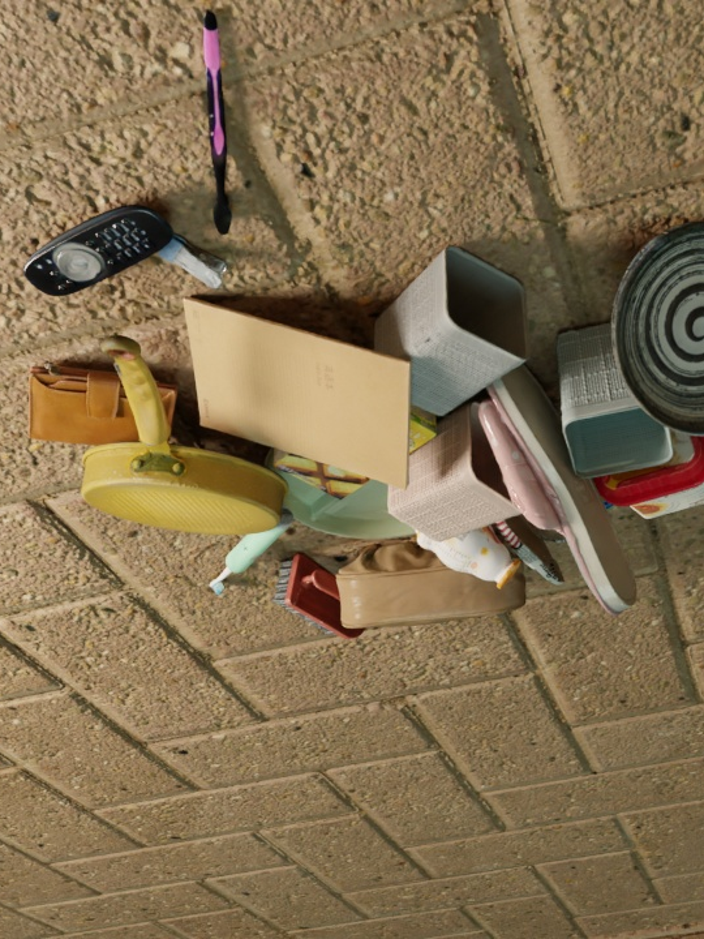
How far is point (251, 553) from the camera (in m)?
1.299
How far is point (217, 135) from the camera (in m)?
0.873
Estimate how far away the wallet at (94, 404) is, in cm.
111.0
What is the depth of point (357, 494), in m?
1.202
